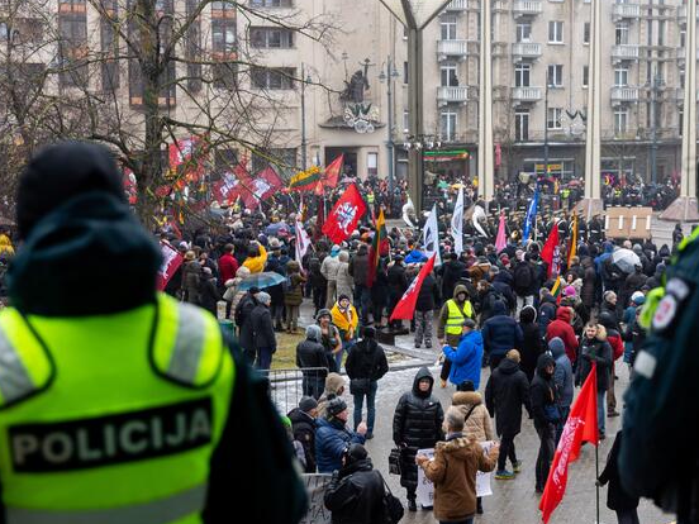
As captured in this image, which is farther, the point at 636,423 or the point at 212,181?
the point at 212,181

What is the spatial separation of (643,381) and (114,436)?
3.72 ft

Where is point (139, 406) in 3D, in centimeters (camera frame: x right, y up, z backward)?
(-36, -25, -221)

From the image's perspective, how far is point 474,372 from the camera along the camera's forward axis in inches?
581

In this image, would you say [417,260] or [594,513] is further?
[417,260]

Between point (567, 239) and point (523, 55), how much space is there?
40049 millimetres

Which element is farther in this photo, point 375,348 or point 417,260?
point 417,260

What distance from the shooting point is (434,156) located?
63.7 m

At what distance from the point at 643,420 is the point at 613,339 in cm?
1233

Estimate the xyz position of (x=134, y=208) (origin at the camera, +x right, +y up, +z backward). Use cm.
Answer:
(-301, 76, -1783)

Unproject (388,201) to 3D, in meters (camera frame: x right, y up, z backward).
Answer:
(1.44, 2.24, -46.70)

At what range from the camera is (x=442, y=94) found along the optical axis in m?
65.4

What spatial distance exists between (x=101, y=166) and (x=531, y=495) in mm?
10424

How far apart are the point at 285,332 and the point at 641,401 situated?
19.7m

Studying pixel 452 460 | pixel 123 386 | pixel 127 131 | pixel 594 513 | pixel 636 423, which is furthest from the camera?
pixel 127 131

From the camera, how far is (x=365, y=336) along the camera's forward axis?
46.9 ft

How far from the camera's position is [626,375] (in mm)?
18463

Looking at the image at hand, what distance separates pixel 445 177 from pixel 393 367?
1598 inches

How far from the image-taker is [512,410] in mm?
12462

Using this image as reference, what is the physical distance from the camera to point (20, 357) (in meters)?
2.14

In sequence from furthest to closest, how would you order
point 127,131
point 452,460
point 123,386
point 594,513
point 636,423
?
1. point 127,131
2. point 594,513
3. point 452,460
4. point 636,423
5. point 123,386

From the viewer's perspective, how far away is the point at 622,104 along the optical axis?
70.5 metres

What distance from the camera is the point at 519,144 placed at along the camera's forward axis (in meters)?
67.7
